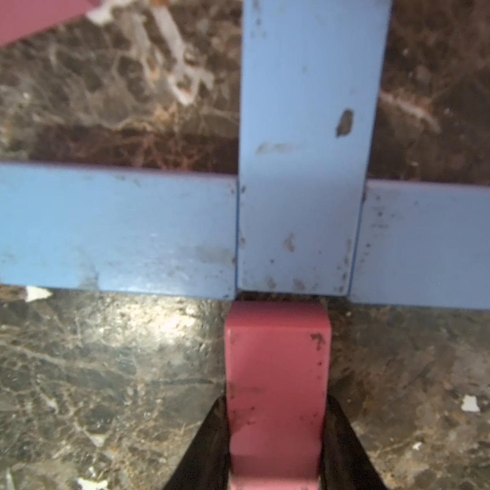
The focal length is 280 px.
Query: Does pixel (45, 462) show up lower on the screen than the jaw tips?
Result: Yes
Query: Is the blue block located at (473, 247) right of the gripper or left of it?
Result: Right
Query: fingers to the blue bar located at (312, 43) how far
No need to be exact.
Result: 4 inches
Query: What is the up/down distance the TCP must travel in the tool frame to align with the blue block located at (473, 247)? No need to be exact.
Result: Up: 2 inches
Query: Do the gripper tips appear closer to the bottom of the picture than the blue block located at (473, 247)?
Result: Yes
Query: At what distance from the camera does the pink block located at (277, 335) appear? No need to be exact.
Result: 3 inches
